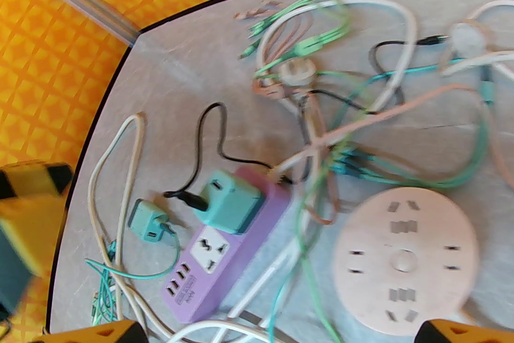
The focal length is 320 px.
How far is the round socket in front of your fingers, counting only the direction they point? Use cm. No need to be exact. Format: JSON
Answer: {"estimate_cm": 9}
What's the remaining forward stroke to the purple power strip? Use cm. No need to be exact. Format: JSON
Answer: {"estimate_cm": 16}
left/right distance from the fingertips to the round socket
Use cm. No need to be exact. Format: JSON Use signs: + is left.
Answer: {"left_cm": -8}
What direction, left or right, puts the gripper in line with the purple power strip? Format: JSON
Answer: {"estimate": "left"}
